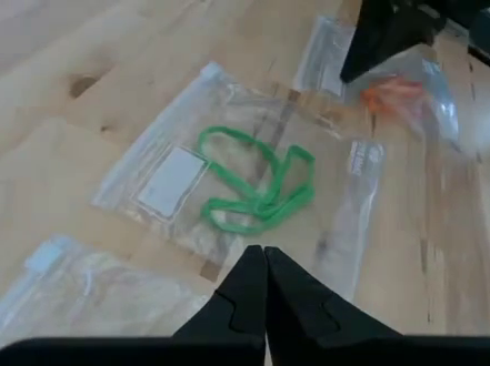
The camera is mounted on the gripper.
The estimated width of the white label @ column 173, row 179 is 2.3 cm.
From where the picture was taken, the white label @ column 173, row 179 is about 21.3 cm away.
